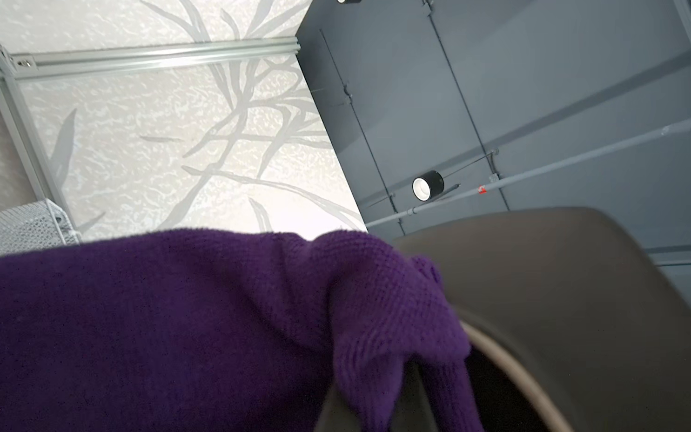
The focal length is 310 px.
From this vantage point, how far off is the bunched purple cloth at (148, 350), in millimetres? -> 90 mm
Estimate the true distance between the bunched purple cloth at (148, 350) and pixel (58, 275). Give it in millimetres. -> 31 mm
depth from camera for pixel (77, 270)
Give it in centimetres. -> 9.3 cm
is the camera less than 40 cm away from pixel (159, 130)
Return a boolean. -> false
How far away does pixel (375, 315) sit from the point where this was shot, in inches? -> 2.8 in
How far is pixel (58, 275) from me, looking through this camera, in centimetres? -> 9.3 cm
